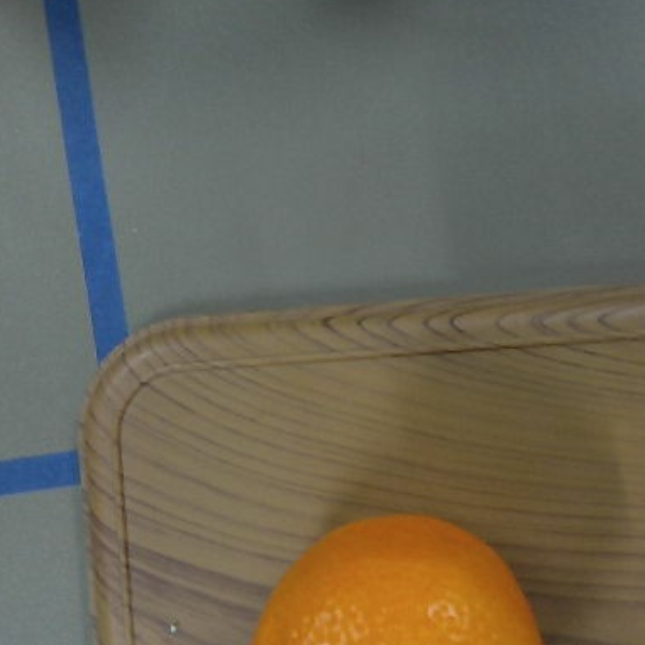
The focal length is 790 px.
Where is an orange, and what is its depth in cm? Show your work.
Pixel: (398, 627)
Opposite edges: (259, 625), (535, 625)
Span in the image = 535 - 259 = 276 px
Actual span ~ 6.2 cm
Distance = focal length * actual span / span in the image = 790 * 6.2 / 276 = 17.7 cm
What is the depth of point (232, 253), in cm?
22.7
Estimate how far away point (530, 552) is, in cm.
21.1
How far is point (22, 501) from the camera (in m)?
0.230
